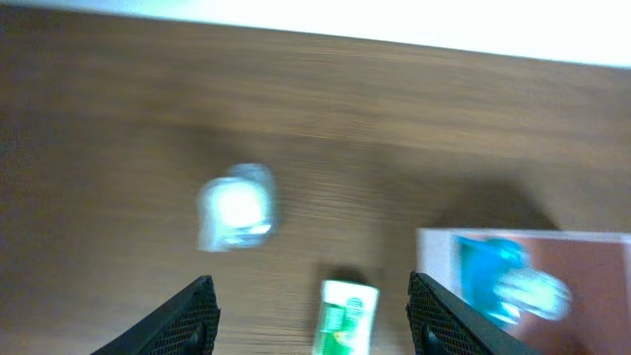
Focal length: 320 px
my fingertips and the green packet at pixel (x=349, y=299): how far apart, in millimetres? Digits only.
297
